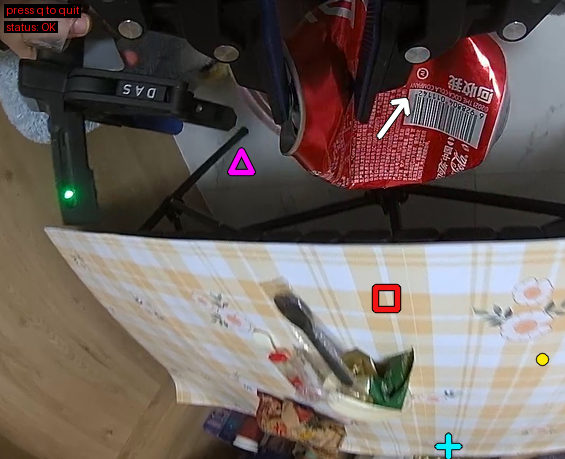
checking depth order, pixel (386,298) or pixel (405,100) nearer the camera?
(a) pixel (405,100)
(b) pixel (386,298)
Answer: (a)
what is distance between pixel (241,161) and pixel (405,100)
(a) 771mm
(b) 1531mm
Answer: (a)
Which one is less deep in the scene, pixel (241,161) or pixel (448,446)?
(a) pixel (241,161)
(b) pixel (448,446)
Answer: (b)
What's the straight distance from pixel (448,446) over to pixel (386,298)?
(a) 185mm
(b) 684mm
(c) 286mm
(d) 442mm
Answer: (d)
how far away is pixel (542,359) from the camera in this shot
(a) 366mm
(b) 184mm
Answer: (b)
